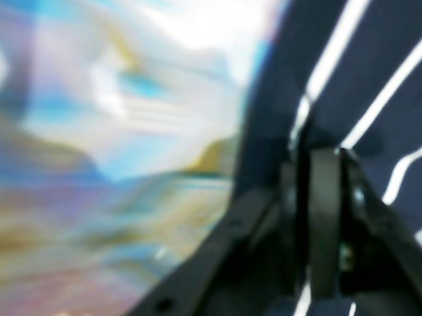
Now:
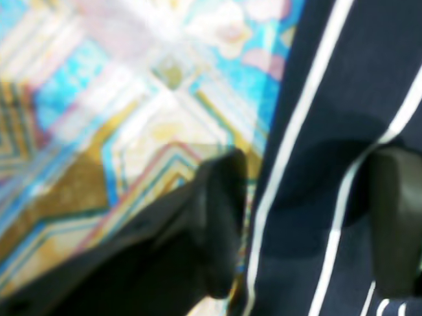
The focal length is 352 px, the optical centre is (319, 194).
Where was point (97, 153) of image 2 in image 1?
moved
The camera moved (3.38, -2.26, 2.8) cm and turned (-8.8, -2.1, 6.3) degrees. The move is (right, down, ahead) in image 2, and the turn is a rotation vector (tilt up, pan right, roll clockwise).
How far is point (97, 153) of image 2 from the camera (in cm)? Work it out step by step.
In image 1: it moved, so can't triangulate
Depth by eye ≈ 8.2 cm
